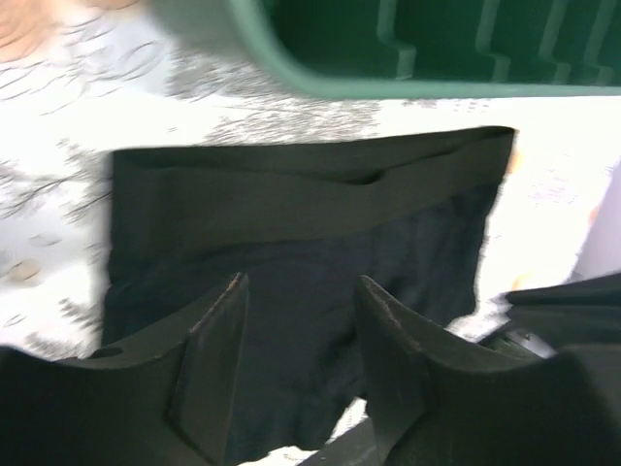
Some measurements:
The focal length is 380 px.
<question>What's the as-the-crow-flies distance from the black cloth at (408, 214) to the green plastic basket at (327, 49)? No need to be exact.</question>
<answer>~7 in</answer>
